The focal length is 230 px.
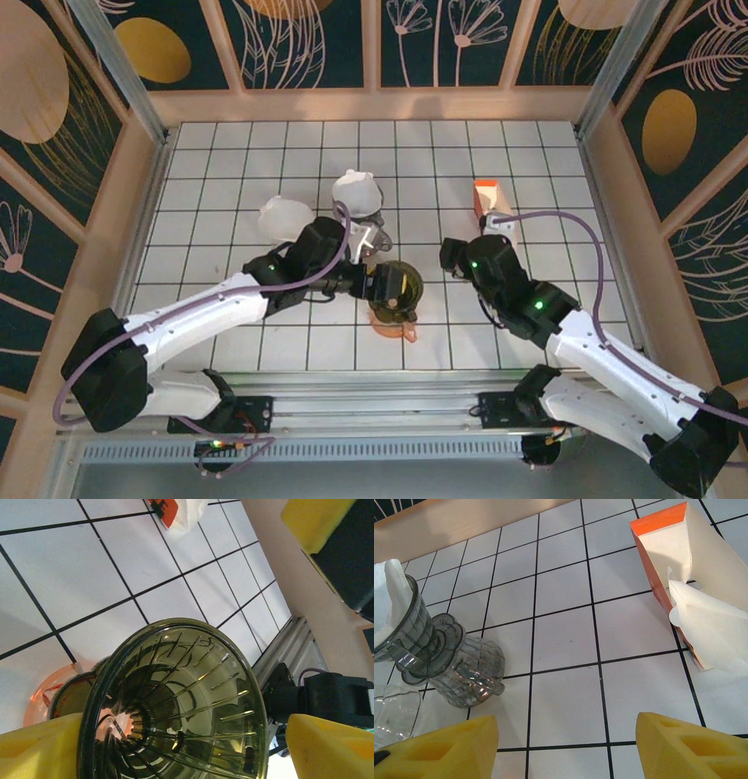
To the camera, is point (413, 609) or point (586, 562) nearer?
point (413, 609)

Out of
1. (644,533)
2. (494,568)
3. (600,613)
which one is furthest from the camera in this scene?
(494,568)

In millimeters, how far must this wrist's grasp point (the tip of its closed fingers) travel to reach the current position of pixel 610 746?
190

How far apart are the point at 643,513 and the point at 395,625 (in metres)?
0.427

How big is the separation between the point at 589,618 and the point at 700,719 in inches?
7.45

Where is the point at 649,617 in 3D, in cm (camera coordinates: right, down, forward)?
(12.1, -3.2, 31.4)

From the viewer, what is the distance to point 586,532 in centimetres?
44.3

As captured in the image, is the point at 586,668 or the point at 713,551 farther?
the point at 586,668

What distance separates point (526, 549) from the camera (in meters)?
0.482

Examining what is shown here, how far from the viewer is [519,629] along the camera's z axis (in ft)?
1.254

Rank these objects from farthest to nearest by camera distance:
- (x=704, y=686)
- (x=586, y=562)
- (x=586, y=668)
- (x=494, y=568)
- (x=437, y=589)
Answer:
(x=437, y=589) → (x=494, y=568) → (x=586, y=562) → (x=586, y=668) → (x=704, y=686)

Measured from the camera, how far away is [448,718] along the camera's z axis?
1.134 ft

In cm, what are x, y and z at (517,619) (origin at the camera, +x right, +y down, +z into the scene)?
(-7.4, -3.8, 39.5)

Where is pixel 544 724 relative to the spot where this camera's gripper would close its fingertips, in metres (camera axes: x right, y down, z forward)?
(-0.022, 0.072, 0.198)

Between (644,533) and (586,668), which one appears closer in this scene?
(644,533)

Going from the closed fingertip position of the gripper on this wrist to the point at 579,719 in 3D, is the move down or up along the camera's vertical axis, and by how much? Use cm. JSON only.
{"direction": "down", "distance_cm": 6.0}

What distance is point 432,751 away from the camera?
0.232 feet

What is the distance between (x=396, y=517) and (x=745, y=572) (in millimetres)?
687

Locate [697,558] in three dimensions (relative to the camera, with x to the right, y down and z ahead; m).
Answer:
(0.154, -0.094, 0.258)

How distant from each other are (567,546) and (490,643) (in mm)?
240

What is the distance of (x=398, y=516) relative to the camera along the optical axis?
53.7 centimetres

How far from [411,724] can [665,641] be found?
1.298 feet

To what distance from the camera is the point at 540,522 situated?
51.2 cm

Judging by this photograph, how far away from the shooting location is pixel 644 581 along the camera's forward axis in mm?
345

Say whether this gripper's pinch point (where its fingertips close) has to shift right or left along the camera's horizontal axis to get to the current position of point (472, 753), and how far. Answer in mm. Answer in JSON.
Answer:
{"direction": "left", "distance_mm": 29}

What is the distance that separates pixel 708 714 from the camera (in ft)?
0.782

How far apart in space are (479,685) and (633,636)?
0.707 ft
